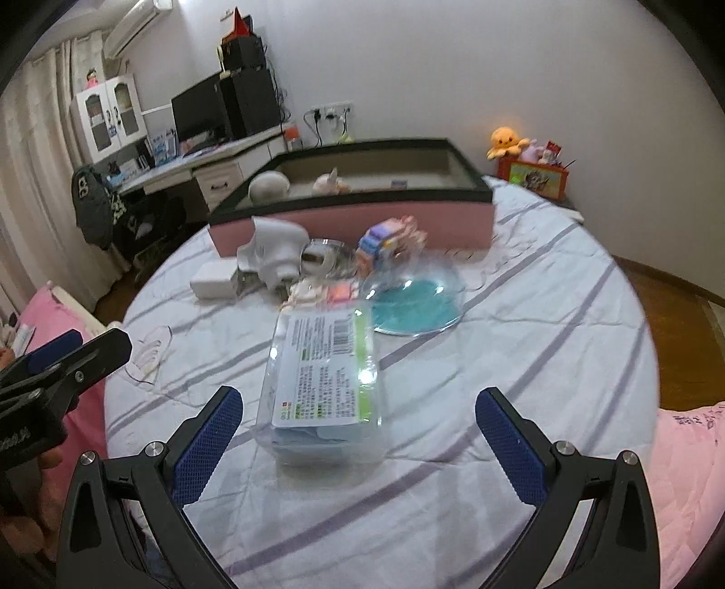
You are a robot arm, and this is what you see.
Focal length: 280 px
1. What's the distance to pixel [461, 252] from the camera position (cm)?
roughly 24.1 cm
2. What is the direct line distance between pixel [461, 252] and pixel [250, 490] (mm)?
roughly 245 mm
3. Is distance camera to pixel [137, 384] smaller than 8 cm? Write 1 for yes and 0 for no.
0
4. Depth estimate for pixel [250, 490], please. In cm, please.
roughly 11.7 cm
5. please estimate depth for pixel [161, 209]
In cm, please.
roughly 149.9 cm
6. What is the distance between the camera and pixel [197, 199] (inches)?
roughly 75.0 in
